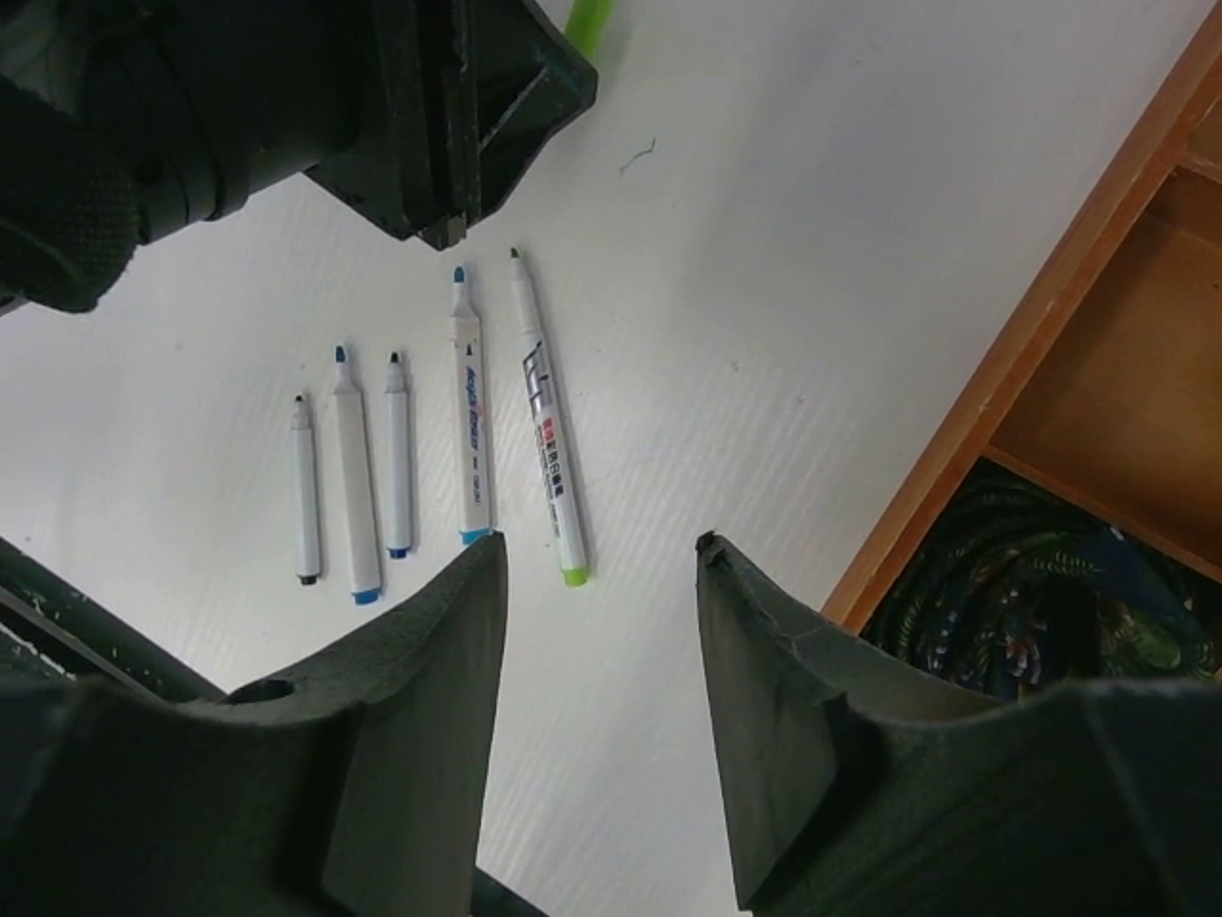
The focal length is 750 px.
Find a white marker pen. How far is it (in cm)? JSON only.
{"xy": [350, 409], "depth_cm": 31.5}
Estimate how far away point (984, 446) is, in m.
0.203
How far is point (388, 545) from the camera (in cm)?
31.7
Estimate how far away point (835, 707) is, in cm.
6.5
